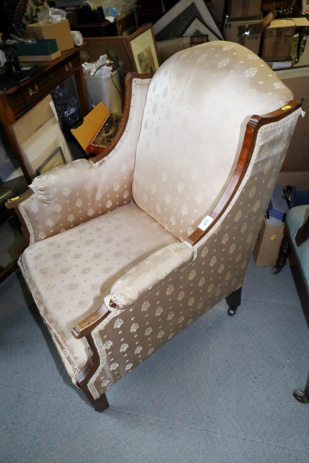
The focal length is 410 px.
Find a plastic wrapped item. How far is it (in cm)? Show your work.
Location: (66, 104)
Edge pixels: (64, 81), (70, 128)
Span in pixels = sqrt((70 - 64)^2 + (128 - 81)^2) = 47 px
Real span ≈ 27.7 cm
Depth = focal length * real span / span in pixels = 410 * 27.7 / 47 = 241.6 cm
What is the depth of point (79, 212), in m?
1.697
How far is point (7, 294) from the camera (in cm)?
204.9
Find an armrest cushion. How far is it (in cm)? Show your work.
Location: (150, 273)
Edge pixels: (109, 303), (191, 246)
Span in pixels = sqrt((191 - 109)^2 + (303 - 246)^2) = 100 px
Real span ≈ 30.9 cm
Depth = focal length * real span / span in pixels = 410 * 30.9 / 100 = 126.7 cm
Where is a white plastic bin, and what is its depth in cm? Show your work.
Location: (105, 91)
Edge pixels: (87, 74), (122, 112)
Span in pixels = sqrt((122 - 87)^2 + (112 - 74)^2) = 52 px
Real span ≈ 29.6 cm
Depth = focal length * real span / span in pixels = 410 * 29.6 / 52 = 233.4 cm
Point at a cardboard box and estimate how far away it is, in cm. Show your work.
Location: (92, 129)
Edge pixels: (85, 152), (102, 101)
Span in pixels = sqrt((102 - 85)^2 + (152 - 101)^2) = 54 px
Real span ≈ 28.2 cm
Depth = focal length * real span / span in pixels = 410 * 28.2 / 54 = 214.1 cm
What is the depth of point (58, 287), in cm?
149.1
